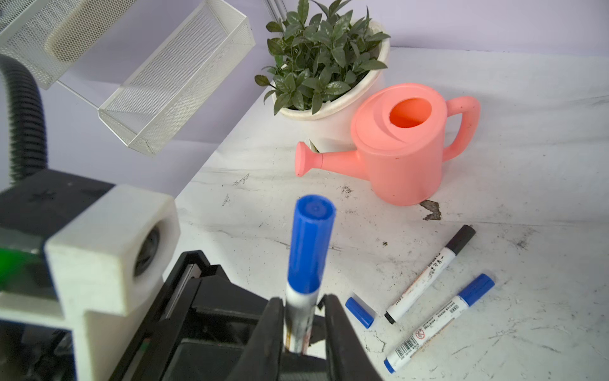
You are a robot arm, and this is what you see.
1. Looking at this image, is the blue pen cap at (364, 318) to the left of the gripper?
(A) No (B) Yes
(A) No
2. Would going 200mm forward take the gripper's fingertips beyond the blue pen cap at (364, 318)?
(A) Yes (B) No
(A) Yes
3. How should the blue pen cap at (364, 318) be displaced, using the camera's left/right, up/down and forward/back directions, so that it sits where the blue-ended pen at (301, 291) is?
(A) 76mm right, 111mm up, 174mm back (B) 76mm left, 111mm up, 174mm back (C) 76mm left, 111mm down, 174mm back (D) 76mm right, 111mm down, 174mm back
(B) 76mm left, 111mm up, 174mm back
